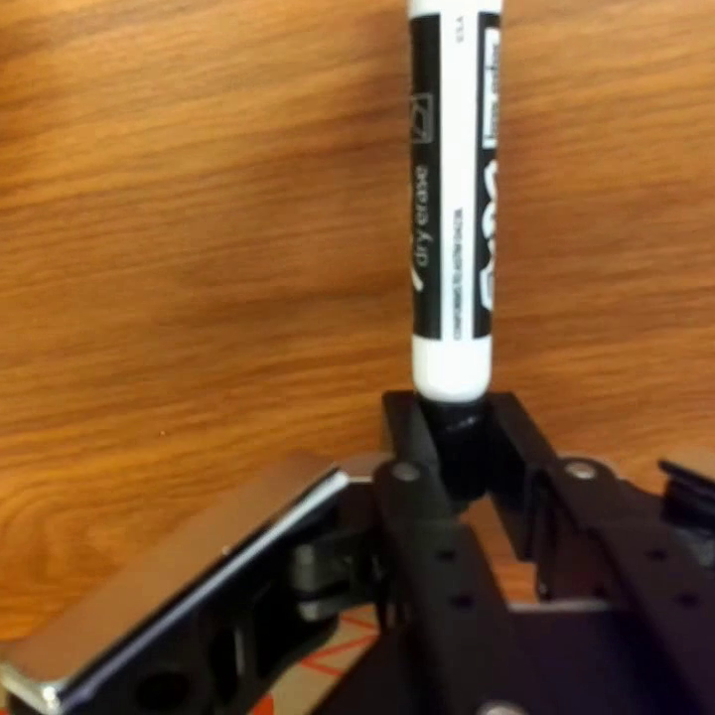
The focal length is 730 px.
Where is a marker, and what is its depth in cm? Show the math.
Pixel: (456, 189)
Edge pixels: (411, 205), (497, 205)
Size in pixels = 497 − 411 = 86 px
Actual size ≈ 1.7 cm
Distance from the camera = focal length × actual size ÷ size in pixels = 730 × 1.7 ÷ 86 = 14.4 cm
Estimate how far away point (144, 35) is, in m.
0.185
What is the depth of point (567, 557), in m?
0.114
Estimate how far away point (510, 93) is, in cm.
18.1
